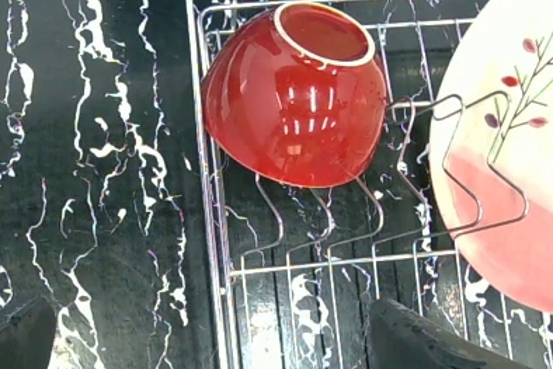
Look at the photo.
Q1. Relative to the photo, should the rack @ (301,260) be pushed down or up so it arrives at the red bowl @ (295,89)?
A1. Up

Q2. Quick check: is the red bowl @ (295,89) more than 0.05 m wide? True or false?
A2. True

